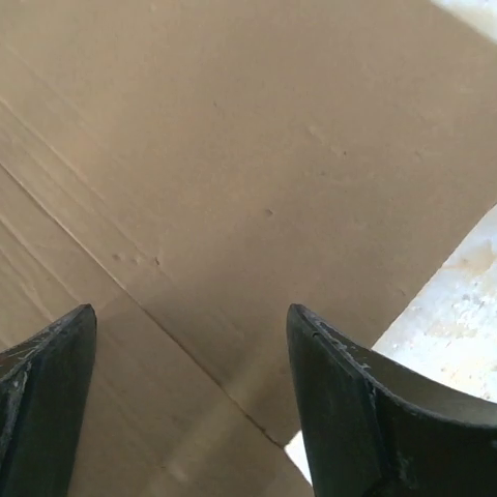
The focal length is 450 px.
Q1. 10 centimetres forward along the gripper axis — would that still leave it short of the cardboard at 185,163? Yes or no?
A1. no

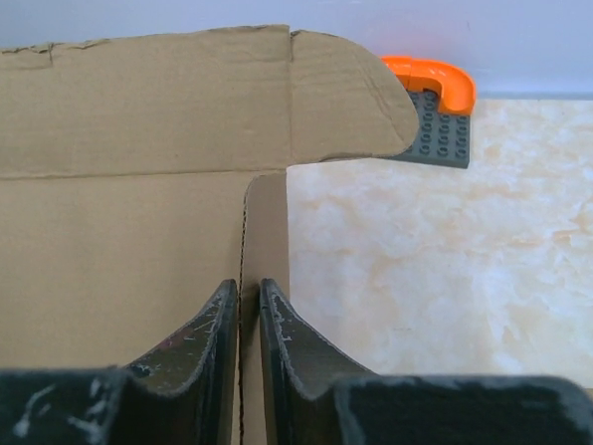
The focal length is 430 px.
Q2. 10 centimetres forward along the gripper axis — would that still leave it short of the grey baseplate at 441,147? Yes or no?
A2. yes

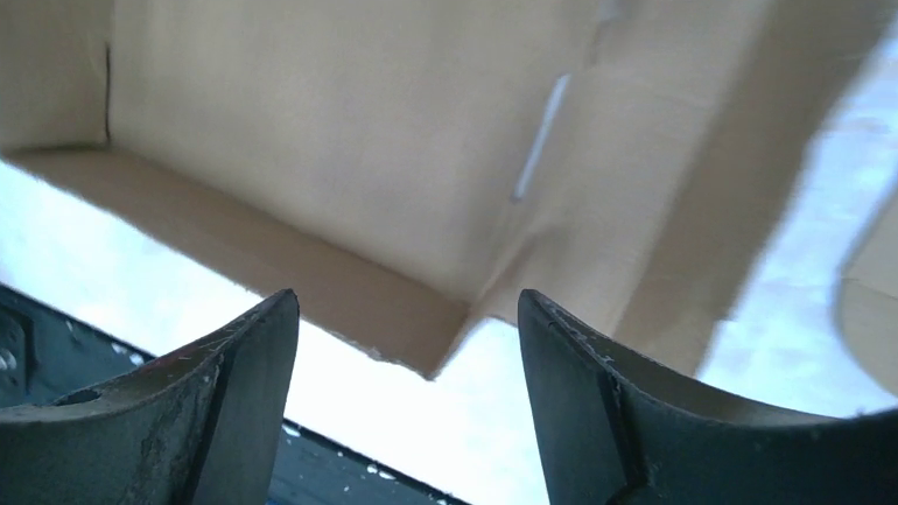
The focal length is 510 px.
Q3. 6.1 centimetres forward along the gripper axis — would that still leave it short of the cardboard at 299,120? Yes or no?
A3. yes

